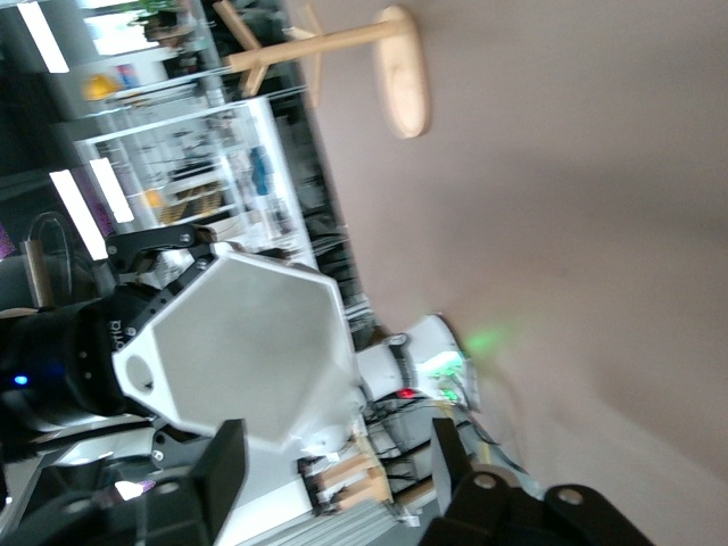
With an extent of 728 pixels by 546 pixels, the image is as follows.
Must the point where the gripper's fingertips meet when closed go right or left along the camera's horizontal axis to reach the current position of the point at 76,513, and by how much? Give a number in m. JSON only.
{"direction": "left", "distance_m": 0.056}

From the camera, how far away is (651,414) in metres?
0.526

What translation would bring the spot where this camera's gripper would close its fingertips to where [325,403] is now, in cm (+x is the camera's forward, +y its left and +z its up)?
(6.6, 1.1, -0.7)

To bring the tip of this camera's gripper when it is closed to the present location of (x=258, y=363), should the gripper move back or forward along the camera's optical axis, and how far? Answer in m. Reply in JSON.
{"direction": "forward", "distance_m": 0.063}

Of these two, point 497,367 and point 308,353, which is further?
point 497,367

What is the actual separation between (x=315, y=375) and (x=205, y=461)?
10.8 centimetres

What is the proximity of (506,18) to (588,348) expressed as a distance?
1.424 feet

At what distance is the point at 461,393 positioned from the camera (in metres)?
1.019

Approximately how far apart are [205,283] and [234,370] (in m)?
0.047

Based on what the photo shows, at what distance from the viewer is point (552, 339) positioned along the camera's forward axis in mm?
668

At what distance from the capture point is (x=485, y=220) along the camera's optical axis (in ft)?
2.382

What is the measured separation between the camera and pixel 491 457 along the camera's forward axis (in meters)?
1.028

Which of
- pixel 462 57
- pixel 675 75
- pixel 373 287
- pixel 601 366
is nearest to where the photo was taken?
pixel 675 75

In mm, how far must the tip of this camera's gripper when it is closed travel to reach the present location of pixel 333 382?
70

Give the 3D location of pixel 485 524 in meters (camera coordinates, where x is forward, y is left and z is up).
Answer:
(0.091, -0.025, -0.052)

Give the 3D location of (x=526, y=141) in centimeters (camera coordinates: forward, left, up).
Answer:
(56.6, -20.5, 17.2)

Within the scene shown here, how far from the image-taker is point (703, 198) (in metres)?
0.378

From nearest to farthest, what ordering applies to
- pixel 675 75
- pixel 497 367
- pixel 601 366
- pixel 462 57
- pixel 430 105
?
1. pixel 675 75
2. pixel 601 366
3. pixel 462 57
4. pixel 430 105
5. pixel 497 367

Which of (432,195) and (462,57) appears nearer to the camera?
(462,57)

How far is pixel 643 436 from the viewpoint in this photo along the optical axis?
1.813 feet

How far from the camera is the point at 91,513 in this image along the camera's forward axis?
10.2 centimetres

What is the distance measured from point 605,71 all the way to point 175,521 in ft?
1.627

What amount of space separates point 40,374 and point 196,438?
0.309 ft

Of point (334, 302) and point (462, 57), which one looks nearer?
point (334, 302)

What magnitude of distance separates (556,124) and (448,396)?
688 mm

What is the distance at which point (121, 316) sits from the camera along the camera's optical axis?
26.9 cm

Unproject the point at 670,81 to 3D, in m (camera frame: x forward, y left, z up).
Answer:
(0.370, -0.258, 0.164)
